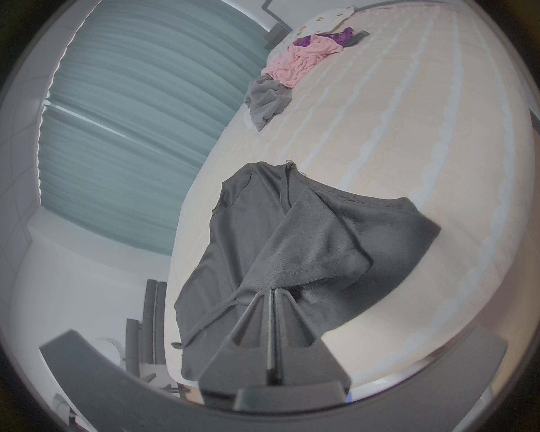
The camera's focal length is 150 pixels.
(1) Work out how far the spot at pixel (367, 187) is from the camera's viewpoint. Report lengths in cm.
Solution: 13.3 centimetres, roughly.
(2) How far is the spot at pixel (152, 281) from the spot at pixel (180, 146) (cm)?
Solution: Roughly 191.7 centimetres in a straight line.
(3) For the spot at pixel (390, 208) and the spot at pixel (335, 176), which is farther from the camera?
Solution: The spot at pixel (335, 176) is further.
(4) Depth estimate for the spot at pixel (152, 281), please. Report lengths in cm.
Solution: I'd say 167.5 centimetres.
(5) How much further from the lens than the spot at pixel (234, 277) is the spot at pixel (169, 288) (cm)?
Solution: Depth difference is 45.0 centimetres.
(6) the spot at pixel (180, 146) further than 200 centimetres from cam
Return a boolean.
Solution: False
